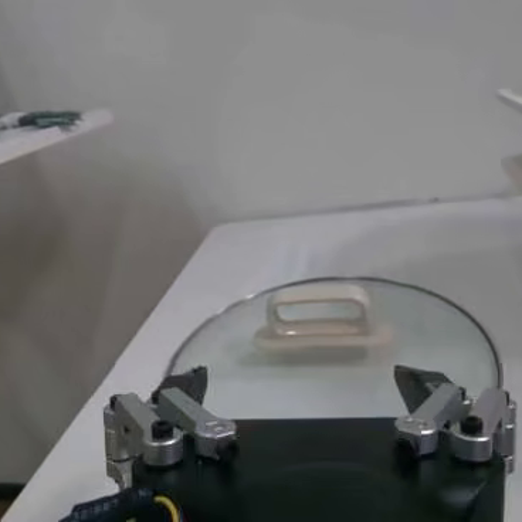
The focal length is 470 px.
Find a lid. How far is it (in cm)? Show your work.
Position in the image: (300, 351)
Edge pixels: (178, 351), (490, 344)
Apparent size = √((490 - 178)² + (351 - 344)²) = 312 px
True size ≈ 28.6 cm
Depth = focal length · true size / apparent size = 470 · 28.6 / 312 = 43.1 cm
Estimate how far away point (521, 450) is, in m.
0.300
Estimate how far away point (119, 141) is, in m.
0.762
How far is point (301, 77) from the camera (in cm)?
67.4
